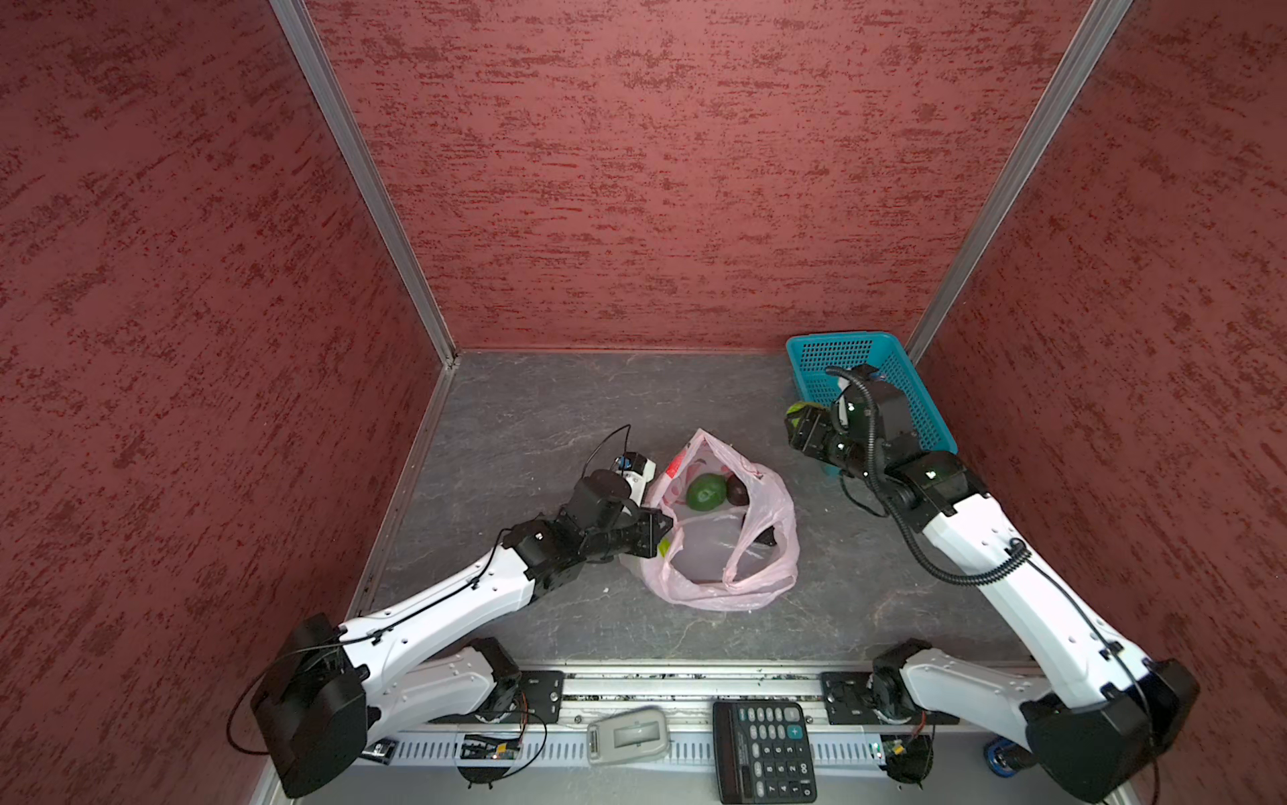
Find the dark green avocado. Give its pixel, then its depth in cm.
(706, 492), 92.7 cm
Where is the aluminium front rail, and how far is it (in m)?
(687, 696), 0.768 m
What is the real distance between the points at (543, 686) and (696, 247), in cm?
85.8
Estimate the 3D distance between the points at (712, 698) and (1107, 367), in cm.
79.0
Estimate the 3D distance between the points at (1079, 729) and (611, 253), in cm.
98.2
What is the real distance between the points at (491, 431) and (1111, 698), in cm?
102.6
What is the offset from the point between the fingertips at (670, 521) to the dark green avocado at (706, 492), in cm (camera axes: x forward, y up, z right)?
14.3, 2.0, 7.1
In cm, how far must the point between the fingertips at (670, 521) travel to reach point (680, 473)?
8.4
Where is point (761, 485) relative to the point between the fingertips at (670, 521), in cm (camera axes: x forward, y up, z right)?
0.6, 5.7, 14.9
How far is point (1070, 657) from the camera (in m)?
0.404
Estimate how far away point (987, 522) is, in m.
0.482
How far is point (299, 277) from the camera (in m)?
0.756
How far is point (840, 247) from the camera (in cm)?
104.0
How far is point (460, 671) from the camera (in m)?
0.598
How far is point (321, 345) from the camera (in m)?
0.806
